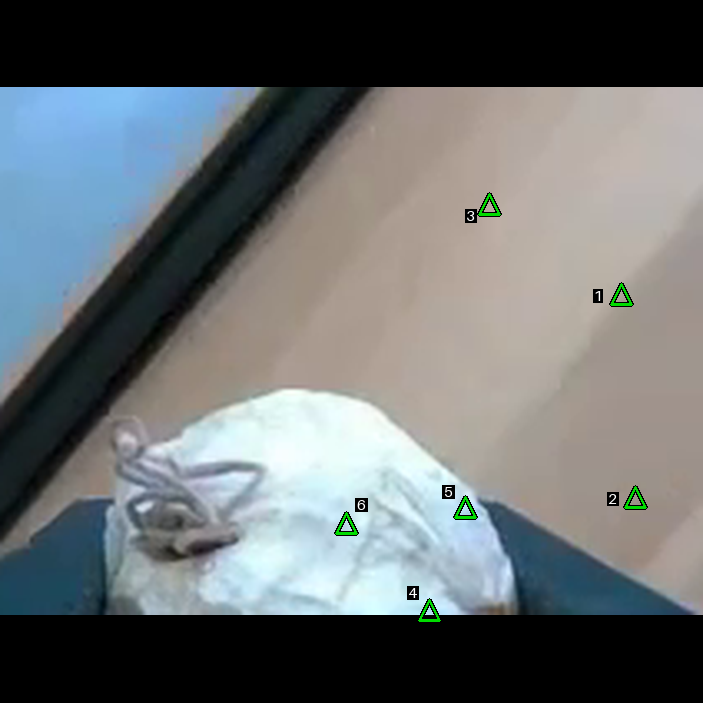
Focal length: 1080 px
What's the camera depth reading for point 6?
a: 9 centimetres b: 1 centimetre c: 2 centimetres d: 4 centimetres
a
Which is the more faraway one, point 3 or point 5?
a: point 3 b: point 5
a
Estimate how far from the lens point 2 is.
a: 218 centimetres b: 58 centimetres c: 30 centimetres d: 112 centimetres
c
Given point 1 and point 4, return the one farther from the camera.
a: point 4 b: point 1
b
